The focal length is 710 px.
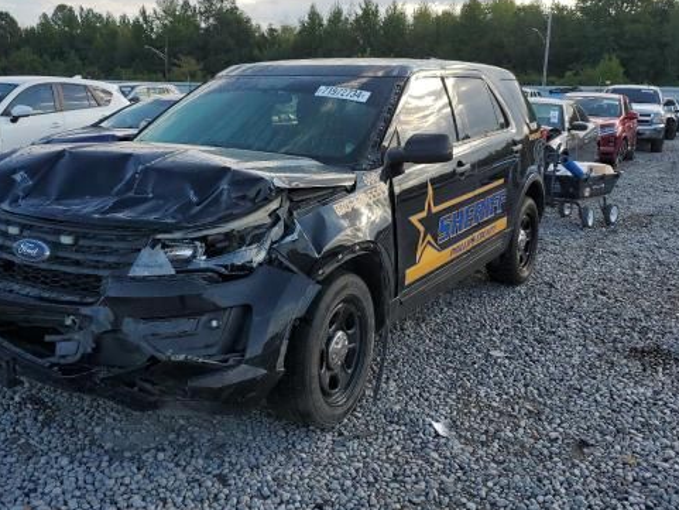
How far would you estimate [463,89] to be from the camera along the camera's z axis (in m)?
5.10

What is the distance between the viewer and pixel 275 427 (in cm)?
368

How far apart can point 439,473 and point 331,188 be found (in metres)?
1.44

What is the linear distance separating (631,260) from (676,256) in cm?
60

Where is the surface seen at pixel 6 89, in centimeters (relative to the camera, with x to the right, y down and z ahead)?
(-513, -254, 1078)

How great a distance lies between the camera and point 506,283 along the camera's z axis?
6.27 m

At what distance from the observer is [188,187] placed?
10.2ft

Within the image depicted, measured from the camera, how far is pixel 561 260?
7.39 metres

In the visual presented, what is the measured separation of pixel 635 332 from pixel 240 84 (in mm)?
3390

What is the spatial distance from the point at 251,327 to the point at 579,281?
446 cm

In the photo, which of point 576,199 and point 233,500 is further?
point 576,199

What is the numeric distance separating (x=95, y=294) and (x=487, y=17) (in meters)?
77.1

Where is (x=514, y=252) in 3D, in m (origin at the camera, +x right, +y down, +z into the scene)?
(1.47, -0.03, 5.98)

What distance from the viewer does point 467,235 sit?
16.1 feet

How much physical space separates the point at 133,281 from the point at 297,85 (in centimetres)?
201

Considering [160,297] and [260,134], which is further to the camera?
[260,134]

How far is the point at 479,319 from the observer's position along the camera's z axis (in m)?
5.45

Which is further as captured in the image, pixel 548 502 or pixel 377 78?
pixel 377 78

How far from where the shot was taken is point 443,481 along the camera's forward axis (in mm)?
3284

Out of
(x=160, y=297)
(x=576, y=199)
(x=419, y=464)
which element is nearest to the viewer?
(x=160, y=297)

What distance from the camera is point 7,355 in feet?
10.1

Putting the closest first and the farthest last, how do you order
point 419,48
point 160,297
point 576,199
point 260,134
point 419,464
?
1. point 160,297
2. point 419,464
3. point 260,134
4. point 576,199
5. point 419,48

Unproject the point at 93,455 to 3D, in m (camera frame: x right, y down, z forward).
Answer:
(-1.16, 0.94, 3.37)
